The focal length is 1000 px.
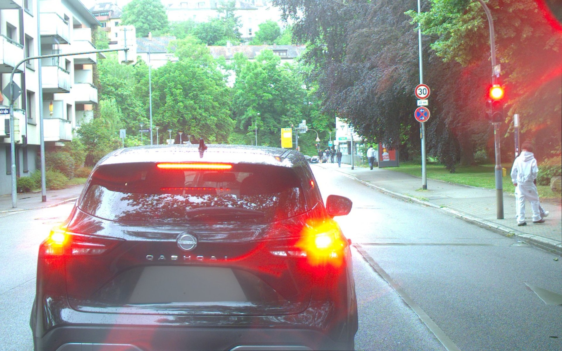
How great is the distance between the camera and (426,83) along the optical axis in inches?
1864

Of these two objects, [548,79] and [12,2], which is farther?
[12,2]

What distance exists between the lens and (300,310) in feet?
16.8

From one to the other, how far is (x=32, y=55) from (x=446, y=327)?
36.8m

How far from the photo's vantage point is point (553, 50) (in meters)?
34.1

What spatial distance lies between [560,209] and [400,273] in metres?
13.5

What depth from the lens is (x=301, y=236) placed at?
5182 millimetres

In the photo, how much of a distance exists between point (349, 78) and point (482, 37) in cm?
2733

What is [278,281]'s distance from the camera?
5.11m

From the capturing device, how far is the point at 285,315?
519cm

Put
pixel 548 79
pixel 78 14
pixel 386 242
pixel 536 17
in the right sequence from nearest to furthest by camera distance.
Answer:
pixel 386 242 → pixel 536 17 → pixel 548 79 → pixel 78 14

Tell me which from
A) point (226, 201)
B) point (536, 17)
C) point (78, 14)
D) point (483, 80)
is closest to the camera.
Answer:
point (226, 201)

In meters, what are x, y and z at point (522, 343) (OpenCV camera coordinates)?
(2.04, 1.44, 8.43)

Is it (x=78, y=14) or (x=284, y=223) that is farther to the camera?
(x=78, y=14)

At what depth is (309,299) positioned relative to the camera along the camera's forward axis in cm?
520

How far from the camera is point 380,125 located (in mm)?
62484

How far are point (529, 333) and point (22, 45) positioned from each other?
3533 centimetres

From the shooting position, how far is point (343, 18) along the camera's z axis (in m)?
62.9

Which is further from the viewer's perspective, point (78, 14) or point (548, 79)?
point (78, 14)

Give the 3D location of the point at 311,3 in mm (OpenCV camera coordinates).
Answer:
(2011, -10555, 63274)

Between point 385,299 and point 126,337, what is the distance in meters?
6.21

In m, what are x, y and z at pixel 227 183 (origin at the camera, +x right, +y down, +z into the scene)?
(-0.26, 0.06, 5.15)

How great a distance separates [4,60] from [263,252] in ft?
118
